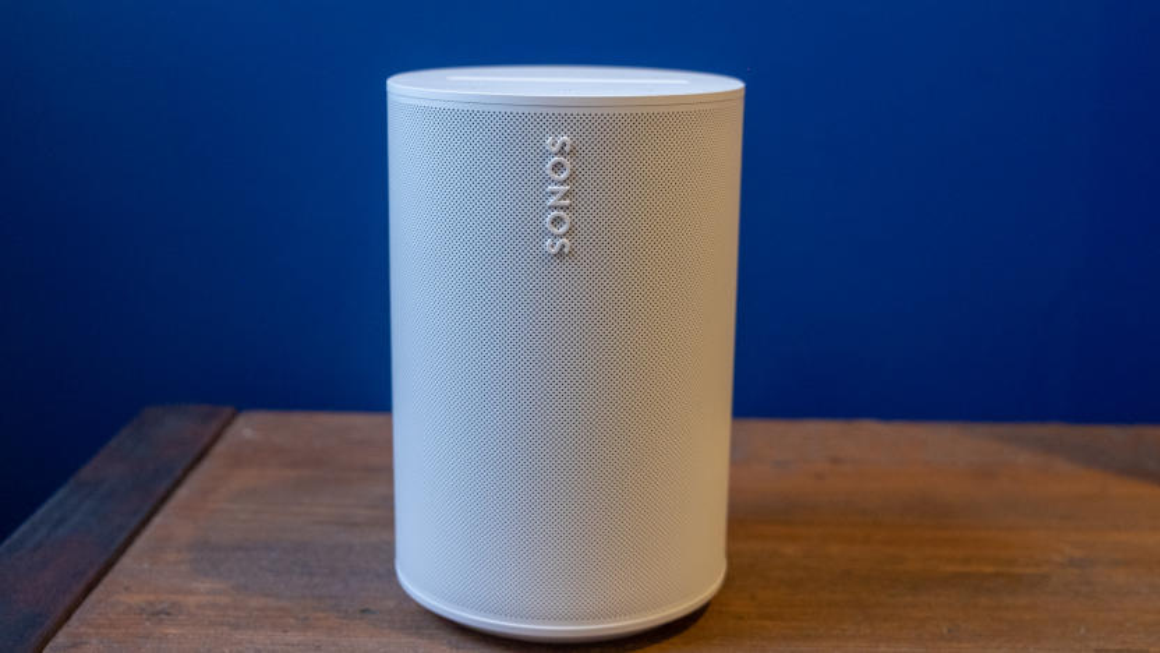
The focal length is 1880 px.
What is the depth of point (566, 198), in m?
0.616
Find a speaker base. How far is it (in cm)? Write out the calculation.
Location: (559, 629)
Edges: (403, 588), (707, 602)
Size in the image = sqrt((707 - 403)^2 + (602 - 588)^2) = 304 px
Physical size: about 10.6 cm
Distance from the camera = focal length * physical size / size in the image = 1880 * 10.6 / 304 = 65.6 cm
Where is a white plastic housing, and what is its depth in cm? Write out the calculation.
Location: (563, 343)
Edges: (559, 636), (563, 67)
Size in the image = sqrt((563 - 559)^2 + (636 - 67)^2) = 569 px
Physical size: about 19.3 cm
Distance from the camera = focal length * physical size / size in the image = 1880 * 19.3 / 569 = 63.8 cm
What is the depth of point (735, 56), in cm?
83.5
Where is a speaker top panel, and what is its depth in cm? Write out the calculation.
Location: (565, 85)
Edges: (386, 83), (743, 88)
Size in the image = sqrt((743 - 386)^2 + (88 - 83)^2) = 357 px
Physical size: about 12.2 cm
Distance from the camera = focal length * physical size / size in the image = 1880 * 12.2 / 357 = 64.2 cm
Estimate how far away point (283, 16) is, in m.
0.836
